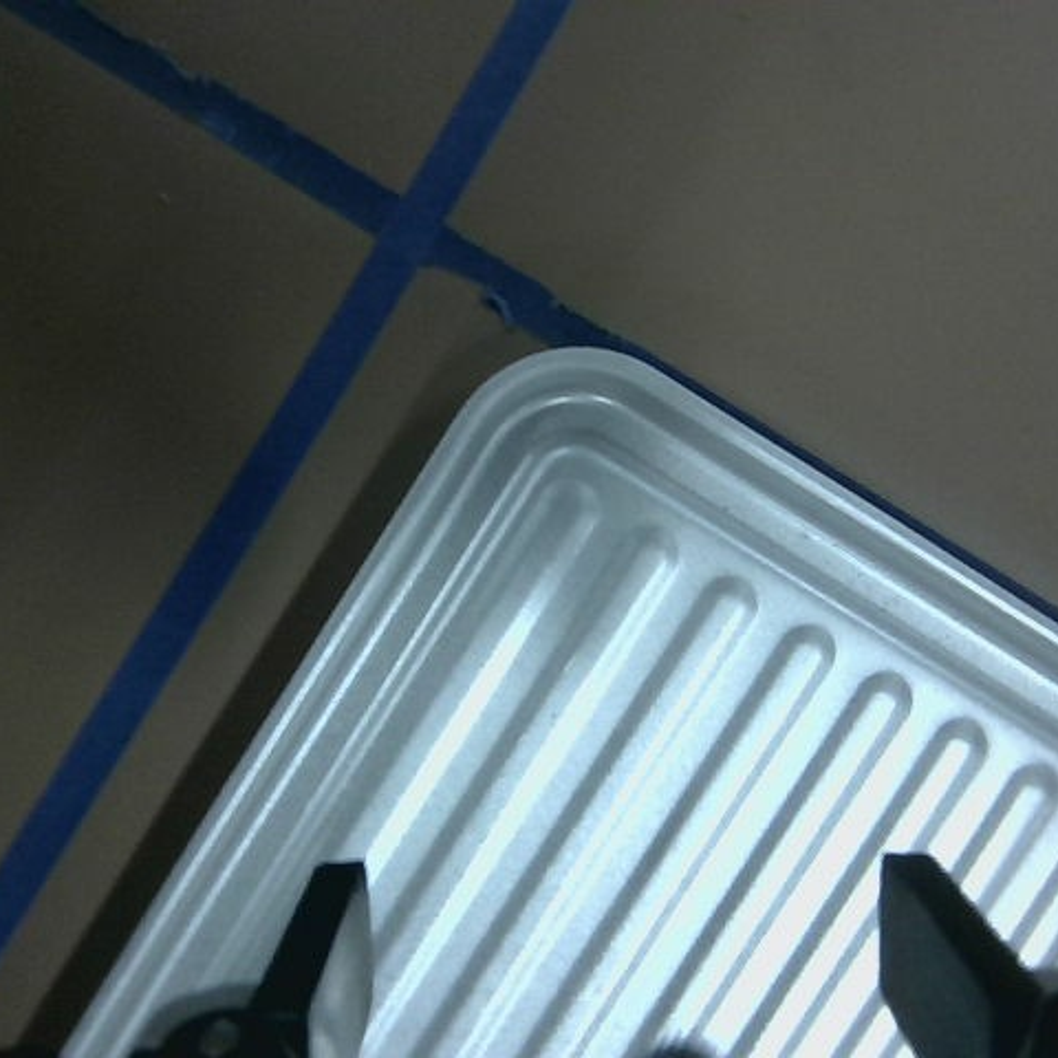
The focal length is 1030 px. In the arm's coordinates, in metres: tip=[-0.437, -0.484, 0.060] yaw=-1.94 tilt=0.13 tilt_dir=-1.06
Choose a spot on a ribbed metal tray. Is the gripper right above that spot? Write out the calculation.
Ribbed metal tray: at (635, 688)
Spot straight below the gripper: (579, 798)
Error right in the image ≈ 0.013 m
Error up in the image ≈ 0.023 m
Image right, in the arm's axes = (cos(yaw), sin(yaw)) = (cos(-1.94), sin(-1.94)) = (-0.361, -0.933)
Image up, in the arm's axes = (-sin(yaw), cos(yaw)) = (0.933, -0.361)
Move = error right · image right + error up · image up = 0.013 · (-0.361, -0.933) + 0.023 · (0.933, -0.361) = (0.017, -0.020) m
Goal = tip + move = (-0.437, -0.484) + (0.017, -0.020) = (-0.420, -0.504) m
Length of the move = √(0.017² + (-0.020)²) = 0.026 m
Lined up (within 0.02 m)? 0.026 ≥ 0.02, so no
